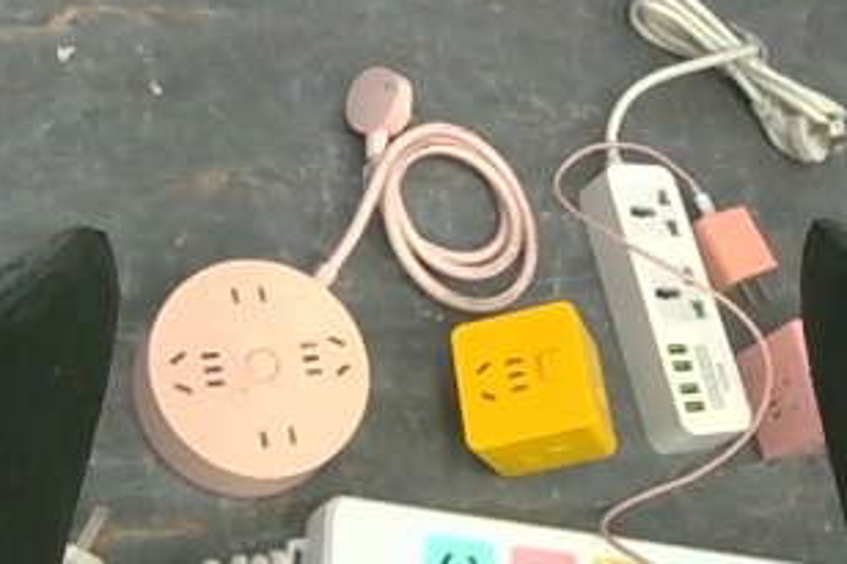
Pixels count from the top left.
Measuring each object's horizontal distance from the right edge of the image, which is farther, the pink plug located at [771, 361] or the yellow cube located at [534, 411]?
the yellow cube

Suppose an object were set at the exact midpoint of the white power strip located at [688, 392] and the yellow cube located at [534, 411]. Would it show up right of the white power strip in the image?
no

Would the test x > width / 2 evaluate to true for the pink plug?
yes

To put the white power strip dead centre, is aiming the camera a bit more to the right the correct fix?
yes

